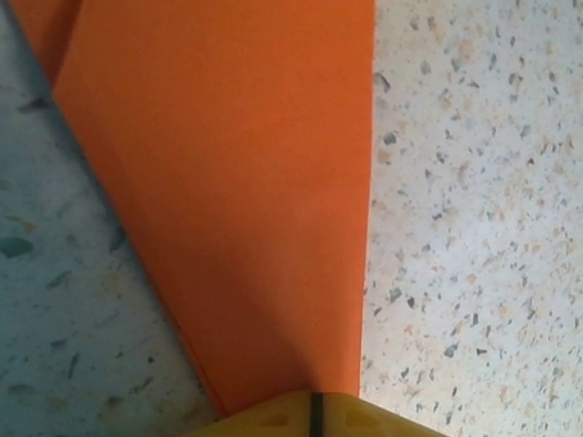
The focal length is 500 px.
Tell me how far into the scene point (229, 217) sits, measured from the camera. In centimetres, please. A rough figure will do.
I'd say 8 cm.
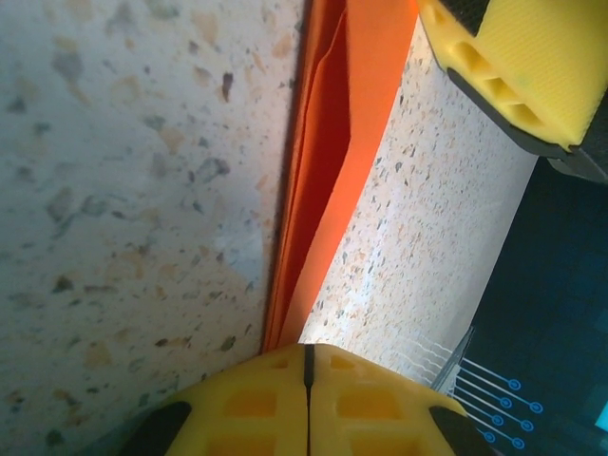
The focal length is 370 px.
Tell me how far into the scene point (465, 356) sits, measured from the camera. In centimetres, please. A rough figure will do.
I'd say 64 cm.
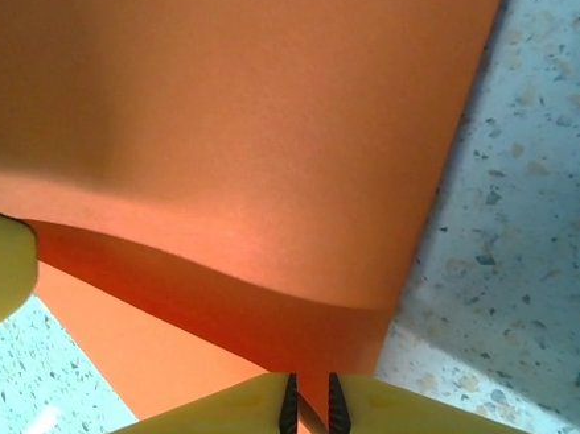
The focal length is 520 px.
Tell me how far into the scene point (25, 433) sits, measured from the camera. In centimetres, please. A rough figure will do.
I'd say 22 cm.
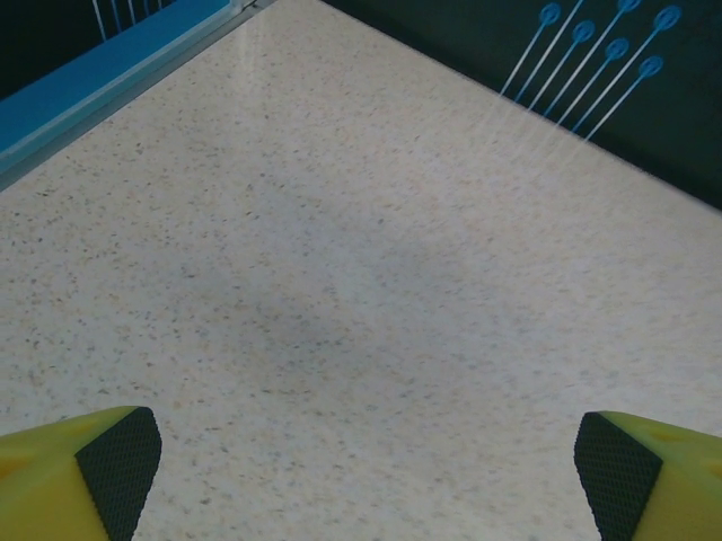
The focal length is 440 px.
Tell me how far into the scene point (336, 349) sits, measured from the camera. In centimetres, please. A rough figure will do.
I'd say 28 cm.
